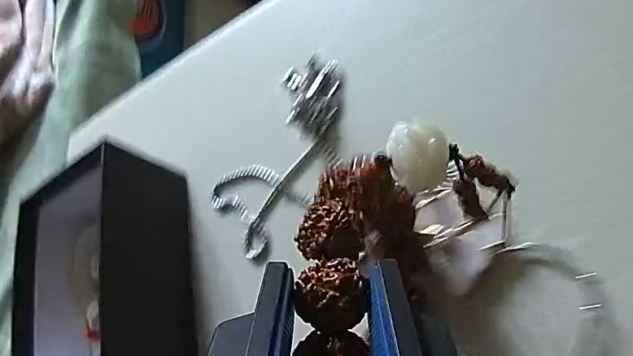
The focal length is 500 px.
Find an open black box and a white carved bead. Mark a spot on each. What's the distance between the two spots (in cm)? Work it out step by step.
Open black box: pixel (101, 267), depth ≈ 20.2 cm
White carved bead: pixel (412, 149), depth ≈ 15.6 cm
Gap in the image plane ≈ 13.7 cm
Depth gap = 20.2 - 15.6 = 4.6 cm
Total distance = √(gap in the image plane² + depth gap²) = √(13.7² + 4.6²) = 14.5 cm
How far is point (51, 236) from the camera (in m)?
0.283
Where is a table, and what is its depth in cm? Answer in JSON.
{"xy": [605, 47], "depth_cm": 16.6}
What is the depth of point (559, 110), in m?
0.171
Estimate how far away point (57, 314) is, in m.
0.262
